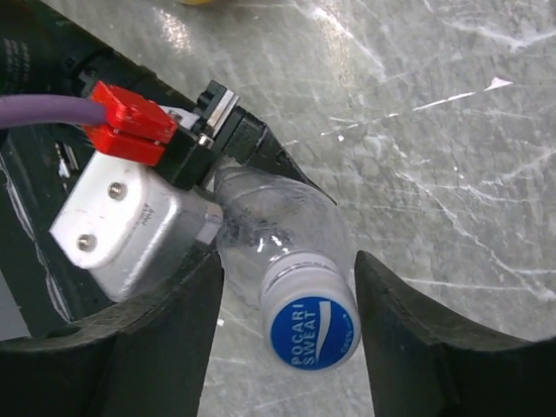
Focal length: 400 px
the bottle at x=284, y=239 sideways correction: 1mm left
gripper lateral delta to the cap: 8mm right
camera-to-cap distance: 114mm
